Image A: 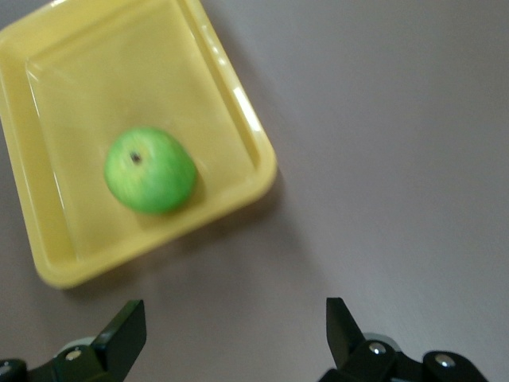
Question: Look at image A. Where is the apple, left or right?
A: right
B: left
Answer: B

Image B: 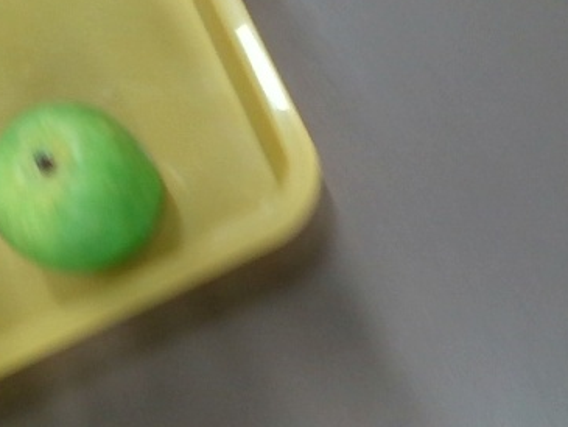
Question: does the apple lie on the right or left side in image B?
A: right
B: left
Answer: B

